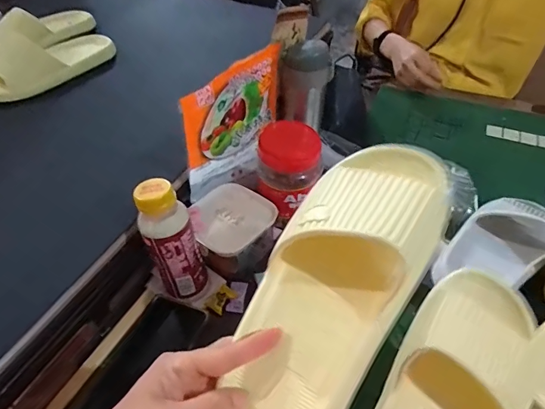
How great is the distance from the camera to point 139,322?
1.658 feet

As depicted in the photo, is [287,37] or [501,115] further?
[501,115]

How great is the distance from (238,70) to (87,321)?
340mm

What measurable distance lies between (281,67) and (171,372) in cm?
42.9

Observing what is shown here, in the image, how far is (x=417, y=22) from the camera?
101.3cm

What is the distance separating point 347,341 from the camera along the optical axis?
0.872 ft

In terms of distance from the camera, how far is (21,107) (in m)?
0.682

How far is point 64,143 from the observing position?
0.784m

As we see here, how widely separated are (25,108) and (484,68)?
0.984m

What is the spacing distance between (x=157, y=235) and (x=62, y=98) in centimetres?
43.6

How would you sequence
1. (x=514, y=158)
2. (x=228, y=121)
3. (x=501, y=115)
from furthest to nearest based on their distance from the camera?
1. (x=501, y=115)
2. (x=514, y=158)
3. (x=228, y=121)

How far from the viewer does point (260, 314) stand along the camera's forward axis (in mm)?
285

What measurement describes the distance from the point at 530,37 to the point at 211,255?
91.7cm

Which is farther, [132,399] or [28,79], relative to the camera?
[28,79]

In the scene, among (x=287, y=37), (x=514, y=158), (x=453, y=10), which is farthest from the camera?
(x=453, y=10)

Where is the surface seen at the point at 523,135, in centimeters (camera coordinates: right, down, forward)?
(48.9, -13.5, 77.3)

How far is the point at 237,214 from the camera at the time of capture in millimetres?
537

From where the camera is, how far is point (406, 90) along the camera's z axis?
909 millimetres

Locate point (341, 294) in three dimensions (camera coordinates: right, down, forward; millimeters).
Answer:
(49, 64, 282)

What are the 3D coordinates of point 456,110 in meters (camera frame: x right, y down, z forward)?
(0.382, -0.195, 0.823)

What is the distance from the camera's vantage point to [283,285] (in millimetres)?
291

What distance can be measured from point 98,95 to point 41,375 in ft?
1.704

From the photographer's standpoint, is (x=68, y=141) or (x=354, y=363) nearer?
(x=354, y=363)
